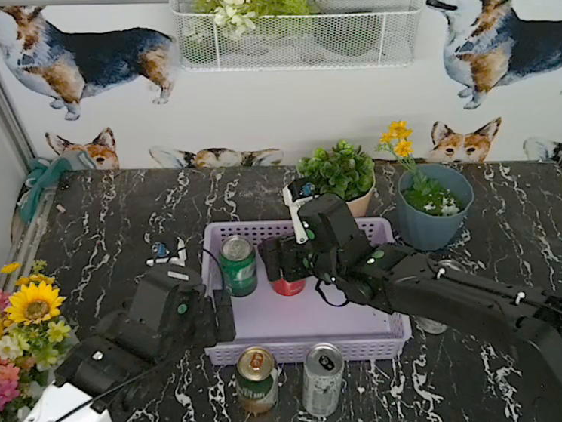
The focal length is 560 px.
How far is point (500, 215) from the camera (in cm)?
116.4
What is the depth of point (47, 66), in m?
1.073
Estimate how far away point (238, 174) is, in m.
1.242
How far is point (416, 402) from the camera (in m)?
0.904
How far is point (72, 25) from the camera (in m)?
1.013
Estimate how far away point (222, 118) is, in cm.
117.3
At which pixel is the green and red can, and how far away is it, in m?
(256, 376), 0.824 m
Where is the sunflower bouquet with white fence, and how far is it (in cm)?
(13, 345), 77.9 cm
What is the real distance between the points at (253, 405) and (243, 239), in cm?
27.1
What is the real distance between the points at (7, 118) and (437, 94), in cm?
86.1
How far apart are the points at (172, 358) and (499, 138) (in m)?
0.926
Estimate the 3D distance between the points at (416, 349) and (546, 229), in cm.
40.7
